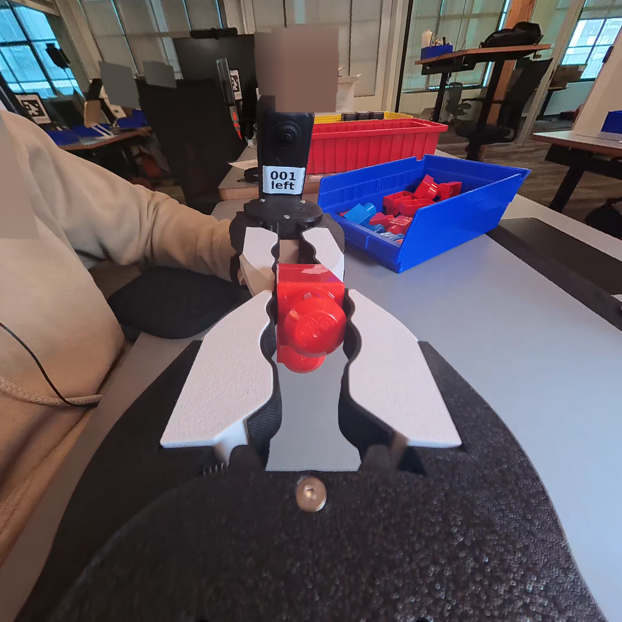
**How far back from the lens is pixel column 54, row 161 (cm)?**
approximately 30.3 centimeters

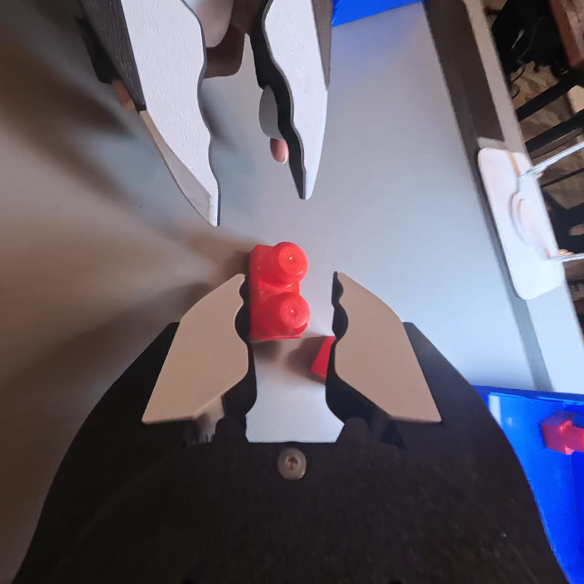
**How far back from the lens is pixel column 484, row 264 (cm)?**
approximately 31.4 centimeters

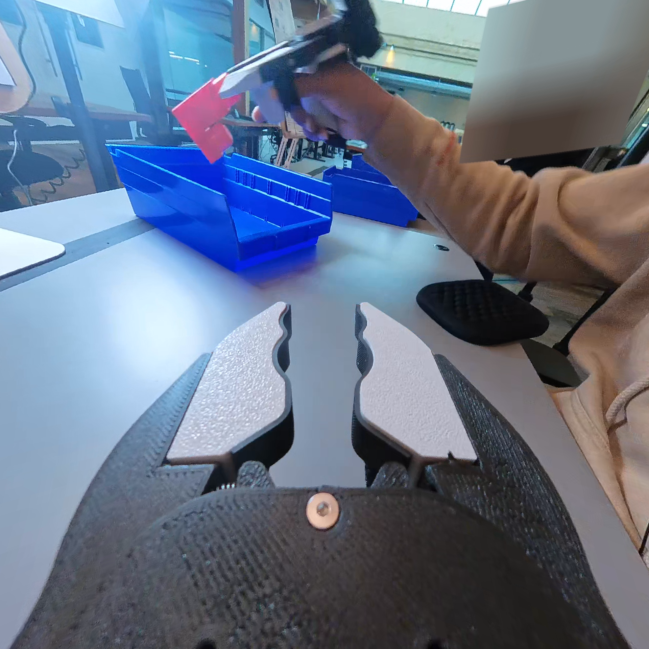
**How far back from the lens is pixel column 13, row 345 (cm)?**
approximately 22.3 centimeters

